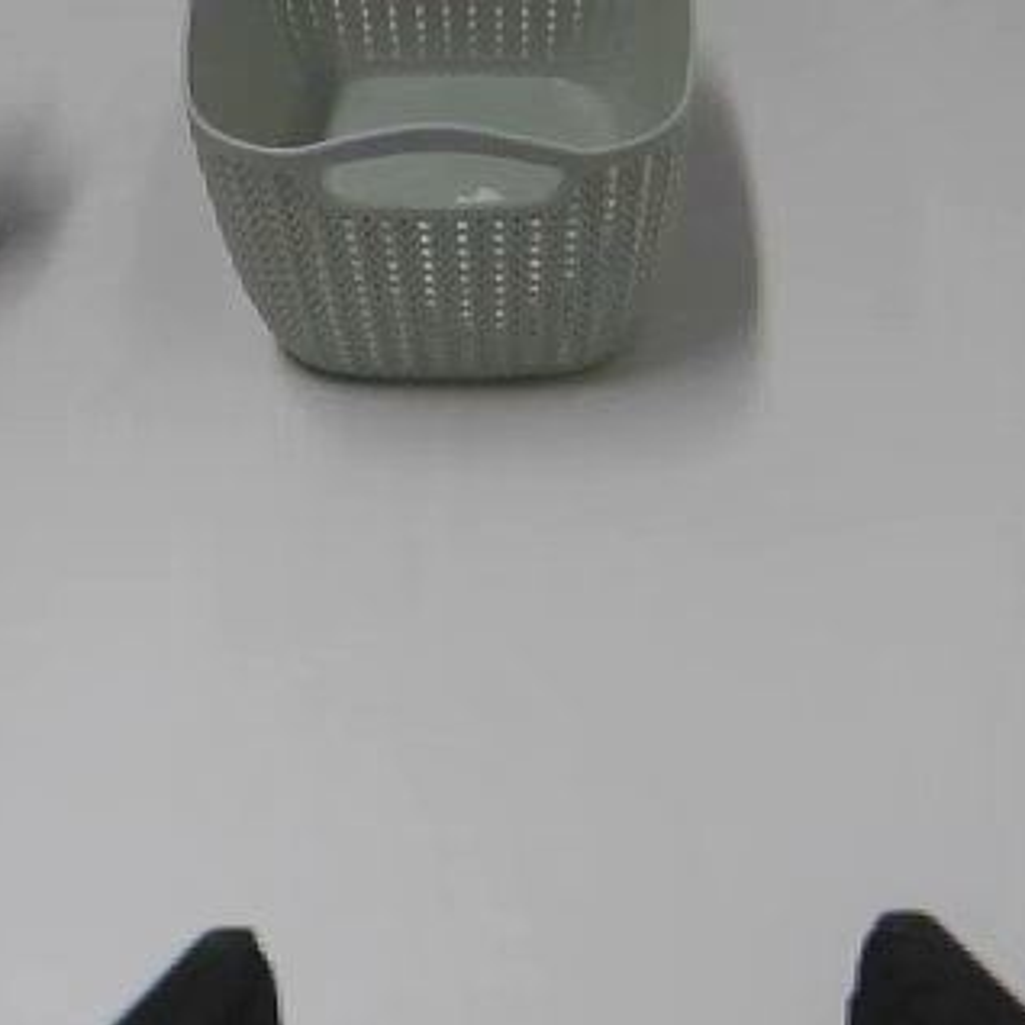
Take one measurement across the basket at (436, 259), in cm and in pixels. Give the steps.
True size ≈ 13.3 cm
Opposite edges: (207, 190), (681, 190)
Apparent size = 681 - 207 = 474 px
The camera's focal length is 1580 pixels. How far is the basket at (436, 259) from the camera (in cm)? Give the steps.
Depth = focal length · true size / apparent size = 1580 · 13.3 / 474 = 44.3 cm
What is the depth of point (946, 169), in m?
0.56
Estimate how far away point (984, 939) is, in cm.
37.0
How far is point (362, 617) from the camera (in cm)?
43.2
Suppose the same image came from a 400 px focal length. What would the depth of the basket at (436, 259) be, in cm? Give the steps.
Depth = focal length · true size / apparent size = 400 · 13.3 / 474 = 11.2 cm
